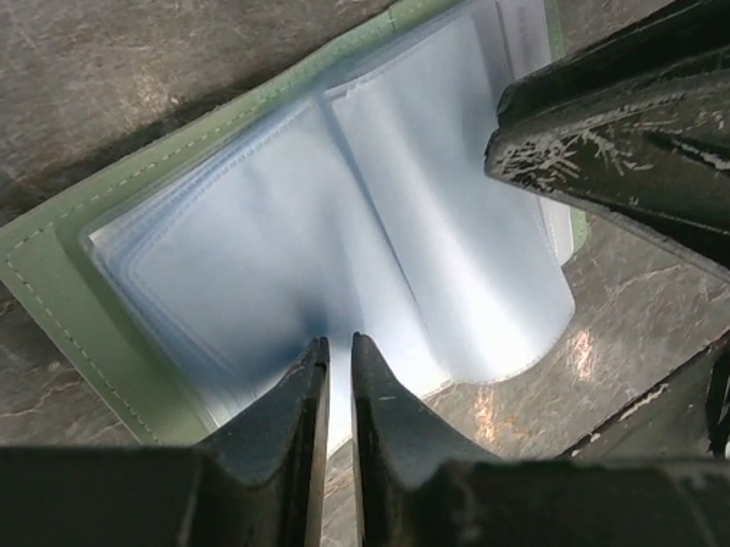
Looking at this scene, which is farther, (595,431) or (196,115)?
(595,431)

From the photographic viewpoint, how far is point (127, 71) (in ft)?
0.35

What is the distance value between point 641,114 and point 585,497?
105mm

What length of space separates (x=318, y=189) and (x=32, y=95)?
0.06 metres

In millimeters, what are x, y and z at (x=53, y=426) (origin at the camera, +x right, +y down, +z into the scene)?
(-68, 33, 119)

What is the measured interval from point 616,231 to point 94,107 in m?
0.20

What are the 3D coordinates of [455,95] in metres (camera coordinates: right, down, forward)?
(0.023, -0.046, 0.147)

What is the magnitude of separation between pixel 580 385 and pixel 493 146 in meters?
0.16

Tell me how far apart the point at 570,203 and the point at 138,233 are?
99 mm

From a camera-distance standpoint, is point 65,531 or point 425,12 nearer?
point 65,531

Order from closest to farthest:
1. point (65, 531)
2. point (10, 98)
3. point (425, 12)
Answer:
point (65, 531), point (10, 98), point (425, 12)

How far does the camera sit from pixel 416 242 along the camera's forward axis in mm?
153

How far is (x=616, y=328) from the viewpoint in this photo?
0.26 metres

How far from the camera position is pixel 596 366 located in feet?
0.83

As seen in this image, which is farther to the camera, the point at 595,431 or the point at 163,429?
the point at 595,431

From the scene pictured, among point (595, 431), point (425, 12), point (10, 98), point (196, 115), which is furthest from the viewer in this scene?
point (595, 431)

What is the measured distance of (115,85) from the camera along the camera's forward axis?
0.11 meters

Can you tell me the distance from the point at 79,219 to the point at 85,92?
24mm

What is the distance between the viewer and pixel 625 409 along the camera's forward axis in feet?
0.94

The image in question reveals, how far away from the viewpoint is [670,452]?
336mm

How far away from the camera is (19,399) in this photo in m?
0.11

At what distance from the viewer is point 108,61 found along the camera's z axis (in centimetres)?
10.5

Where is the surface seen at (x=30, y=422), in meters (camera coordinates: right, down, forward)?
(-0.071, 0.032, 0.116)
